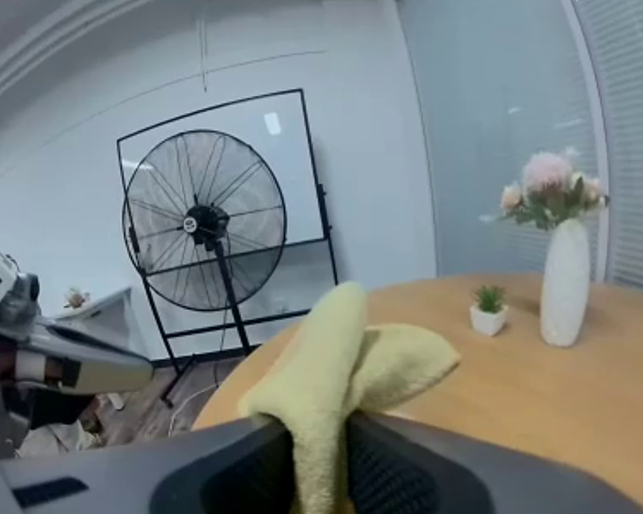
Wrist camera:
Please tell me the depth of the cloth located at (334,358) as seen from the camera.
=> Roughly 0.10 m.
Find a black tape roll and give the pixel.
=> I'd need a view that shows the black tape roll, and this one doesn't.
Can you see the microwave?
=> Nope.
